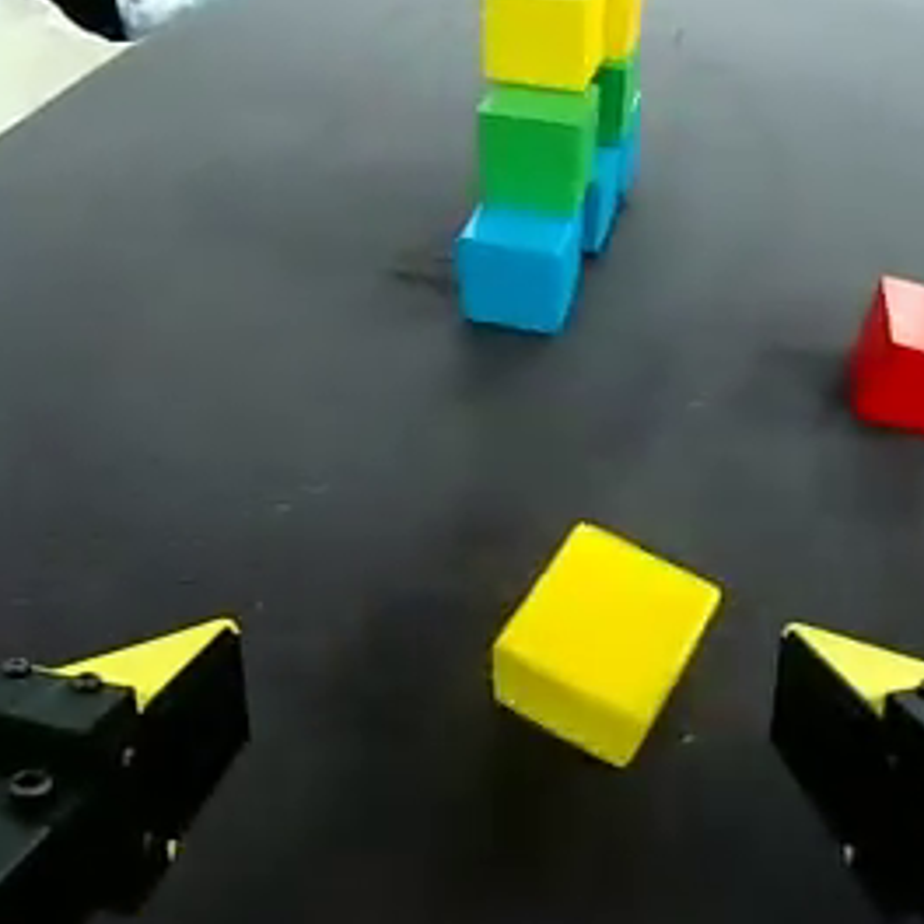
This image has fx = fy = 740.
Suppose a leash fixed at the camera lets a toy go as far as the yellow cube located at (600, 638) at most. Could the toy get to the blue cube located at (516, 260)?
No

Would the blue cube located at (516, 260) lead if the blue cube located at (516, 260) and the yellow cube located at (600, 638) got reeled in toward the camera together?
No

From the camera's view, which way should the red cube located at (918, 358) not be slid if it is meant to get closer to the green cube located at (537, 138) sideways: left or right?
Right

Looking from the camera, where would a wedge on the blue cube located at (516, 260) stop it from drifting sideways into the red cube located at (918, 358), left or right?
Right

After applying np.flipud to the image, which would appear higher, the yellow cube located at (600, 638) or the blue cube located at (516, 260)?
The yellow cube

